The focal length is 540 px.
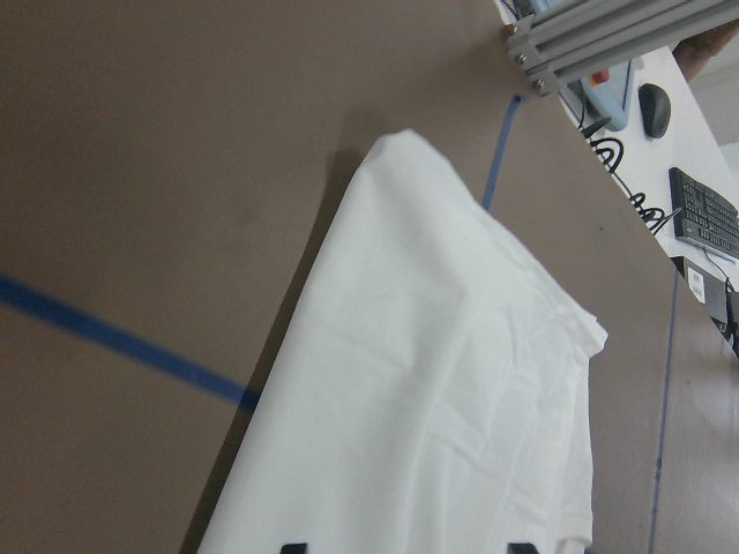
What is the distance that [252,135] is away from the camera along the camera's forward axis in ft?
0.934

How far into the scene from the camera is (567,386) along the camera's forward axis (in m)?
0.480

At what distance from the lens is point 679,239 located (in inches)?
41.99

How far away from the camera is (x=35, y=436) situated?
20.2 cm

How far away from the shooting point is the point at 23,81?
21.3 cm

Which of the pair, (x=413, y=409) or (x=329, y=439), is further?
(x=413, y=409)

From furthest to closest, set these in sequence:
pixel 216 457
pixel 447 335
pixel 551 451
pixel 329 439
pixel 551 451, pixel 447 335, pixel 329 439, pixel 216 457

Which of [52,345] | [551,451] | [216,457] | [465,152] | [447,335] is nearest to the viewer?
[52,345]

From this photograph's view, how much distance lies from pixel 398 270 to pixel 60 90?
0.208 meters

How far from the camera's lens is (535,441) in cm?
43.4

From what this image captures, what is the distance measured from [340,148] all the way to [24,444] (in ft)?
0.723

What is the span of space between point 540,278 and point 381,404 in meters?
0.221

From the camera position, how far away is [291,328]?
0.937 feet

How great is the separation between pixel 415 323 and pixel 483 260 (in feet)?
0.316

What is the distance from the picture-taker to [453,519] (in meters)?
0.353

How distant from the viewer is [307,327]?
11.50 inches

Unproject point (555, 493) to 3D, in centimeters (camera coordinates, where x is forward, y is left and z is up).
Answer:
(44.3, -15.3, -17.6)

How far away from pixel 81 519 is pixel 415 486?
0.621 ft

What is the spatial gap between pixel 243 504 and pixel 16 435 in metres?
0.102

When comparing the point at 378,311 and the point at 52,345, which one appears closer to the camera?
the point at 52,345

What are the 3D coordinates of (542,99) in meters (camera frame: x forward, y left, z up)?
(0.514, -0.164, 0.173)

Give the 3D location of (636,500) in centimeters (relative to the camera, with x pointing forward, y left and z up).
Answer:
(56.0, -27.9, -23.1)

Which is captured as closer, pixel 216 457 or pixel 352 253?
pixel 216 457
